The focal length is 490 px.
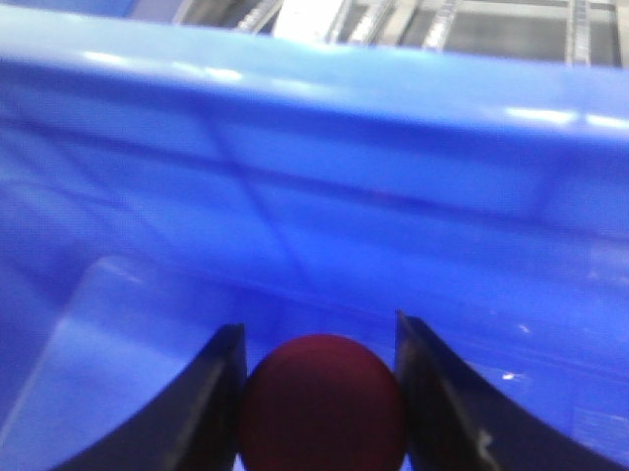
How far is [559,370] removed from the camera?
0.210 m

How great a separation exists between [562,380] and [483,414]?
6.22 inches

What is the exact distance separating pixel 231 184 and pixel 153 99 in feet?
0.121

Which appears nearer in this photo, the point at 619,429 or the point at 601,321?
the point at 601,321

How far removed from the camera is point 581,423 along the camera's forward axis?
0.660 feet

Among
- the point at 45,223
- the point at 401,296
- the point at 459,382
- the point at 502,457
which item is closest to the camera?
the point at 502,457

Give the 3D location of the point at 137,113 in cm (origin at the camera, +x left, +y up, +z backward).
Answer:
(4.4, 3.0, -12.0)

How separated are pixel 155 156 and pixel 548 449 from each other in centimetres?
11.9

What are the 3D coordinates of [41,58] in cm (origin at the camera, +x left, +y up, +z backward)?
(6.2, 4.0, -11.1)

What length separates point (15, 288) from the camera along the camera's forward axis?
0.230m

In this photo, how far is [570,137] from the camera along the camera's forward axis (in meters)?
0.084

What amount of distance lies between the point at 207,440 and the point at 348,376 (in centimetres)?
2.8

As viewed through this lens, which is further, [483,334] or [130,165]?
[483,334]

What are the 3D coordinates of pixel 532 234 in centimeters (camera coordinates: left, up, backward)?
(-5.2, 0.0, -11.8)

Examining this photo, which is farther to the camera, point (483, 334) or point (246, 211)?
point (483, 334)

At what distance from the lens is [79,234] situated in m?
0.247

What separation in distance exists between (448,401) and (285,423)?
3.1cm

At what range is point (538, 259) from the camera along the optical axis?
129 mm

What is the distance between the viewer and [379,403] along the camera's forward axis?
9.4cm

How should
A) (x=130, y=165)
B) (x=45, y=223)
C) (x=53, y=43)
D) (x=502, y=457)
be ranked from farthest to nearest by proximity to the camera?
1. (x=45, y=223)
2. (x=130, y=165)
3. (x=53, y=43)
4. (x=502, y=457)

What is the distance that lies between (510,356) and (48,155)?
7.83 inches

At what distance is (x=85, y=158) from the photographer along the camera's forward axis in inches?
6.24

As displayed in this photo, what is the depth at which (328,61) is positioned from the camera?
0.095m
